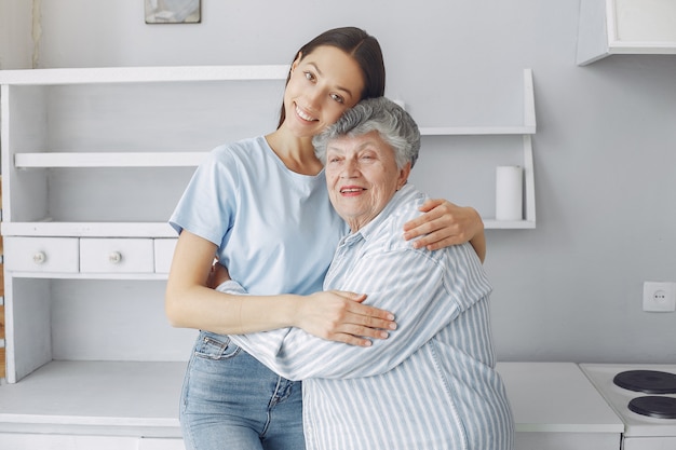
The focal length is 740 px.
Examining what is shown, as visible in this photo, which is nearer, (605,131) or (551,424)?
(551,424)

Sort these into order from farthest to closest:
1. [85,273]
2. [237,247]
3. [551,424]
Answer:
1. [85,273]
2. [551,424]
3. [237,247]

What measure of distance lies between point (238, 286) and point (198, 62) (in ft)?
3.61

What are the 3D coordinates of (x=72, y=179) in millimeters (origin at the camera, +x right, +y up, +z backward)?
(-890, 152, -2486)

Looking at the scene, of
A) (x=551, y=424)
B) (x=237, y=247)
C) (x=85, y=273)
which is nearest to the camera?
(x=237, y=247)

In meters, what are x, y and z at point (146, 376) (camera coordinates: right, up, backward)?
(-0.61, -0.48, -2.35)

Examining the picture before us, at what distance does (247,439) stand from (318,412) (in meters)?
0.17

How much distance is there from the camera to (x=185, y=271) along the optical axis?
1506mm

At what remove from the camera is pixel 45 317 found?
251 centimetres

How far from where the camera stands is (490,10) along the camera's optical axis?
2.33 meters

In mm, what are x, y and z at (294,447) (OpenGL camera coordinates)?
(-95, -482, -1604)

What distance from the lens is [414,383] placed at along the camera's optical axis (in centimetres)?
134

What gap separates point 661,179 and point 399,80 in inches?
35.2

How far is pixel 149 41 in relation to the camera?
7.89 feet

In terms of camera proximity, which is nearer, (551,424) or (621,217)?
(551,424)

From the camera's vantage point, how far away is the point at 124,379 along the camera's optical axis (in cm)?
232

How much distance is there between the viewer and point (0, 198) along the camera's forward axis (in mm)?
2256

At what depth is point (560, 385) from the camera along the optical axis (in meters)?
2.15

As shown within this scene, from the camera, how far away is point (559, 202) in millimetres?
2379

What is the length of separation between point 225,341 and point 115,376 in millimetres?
946

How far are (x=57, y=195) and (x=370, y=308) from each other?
1572mm

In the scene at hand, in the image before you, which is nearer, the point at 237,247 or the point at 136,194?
the point at 237,247

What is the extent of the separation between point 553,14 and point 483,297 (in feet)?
4.10
